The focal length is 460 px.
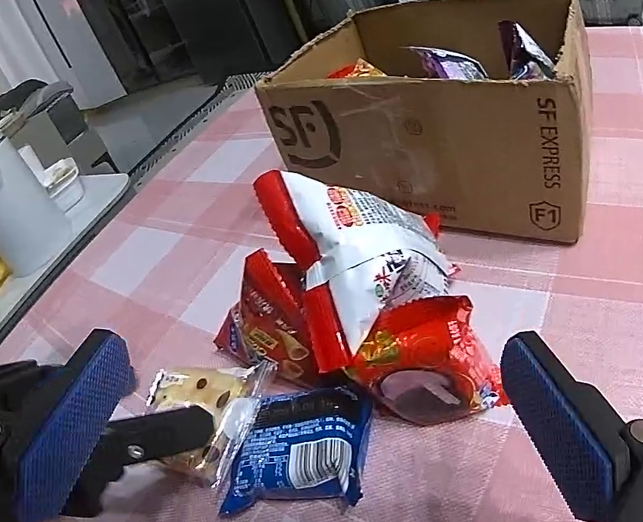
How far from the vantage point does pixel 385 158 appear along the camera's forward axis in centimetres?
28.7

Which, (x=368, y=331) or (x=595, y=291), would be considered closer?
(x=368, y=331)

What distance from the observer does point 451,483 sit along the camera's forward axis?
18.7cm

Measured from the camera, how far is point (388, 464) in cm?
20.5

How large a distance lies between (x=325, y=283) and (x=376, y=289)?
0.023m

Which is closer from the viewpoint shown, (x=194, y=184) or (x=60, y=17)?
(x=194, y=184)

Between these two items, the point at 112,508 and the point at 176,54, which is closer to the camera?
the point at 112,508

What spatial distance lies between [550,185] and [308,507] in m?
0.215

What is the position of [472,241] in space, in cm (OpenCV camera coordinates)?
(10.1, -1.2, 29.2)

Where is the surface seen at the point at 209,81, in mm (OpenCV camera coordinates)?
(-732, -1158, 2730)

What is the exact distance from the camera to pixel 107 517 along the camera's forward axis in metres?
0.222

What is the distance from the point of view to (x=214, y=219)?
16.78 inches

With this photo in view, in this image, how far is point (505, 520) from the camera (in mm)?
164

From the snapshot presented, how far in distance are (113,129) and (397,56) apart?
318.6 cm

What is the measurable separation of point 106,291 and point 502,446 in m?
0.362

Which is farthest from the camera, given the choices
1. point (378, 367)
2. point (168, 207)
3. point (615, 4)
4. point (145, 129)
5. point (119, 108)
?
point (119, 108)

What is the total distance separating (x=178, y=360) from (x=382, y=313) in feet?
0.592

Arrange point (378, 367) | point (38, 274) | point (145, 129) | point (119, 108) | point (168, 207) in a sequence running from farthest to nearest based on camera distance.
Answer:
point (119, 108), point (145, 129), point (38, 274), point (168, 207), point (378, 367)

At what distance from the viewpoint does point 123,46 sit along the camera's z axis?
2857 millimetres

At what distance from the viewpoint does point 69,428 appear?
0.259 feet

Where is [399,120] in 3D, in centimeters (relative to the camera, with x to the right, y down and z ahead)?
(4.6, -8.2, 25.7)

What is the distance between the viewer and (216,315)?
0.327 metres

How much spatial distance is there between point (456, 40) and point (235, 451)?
0.368 m
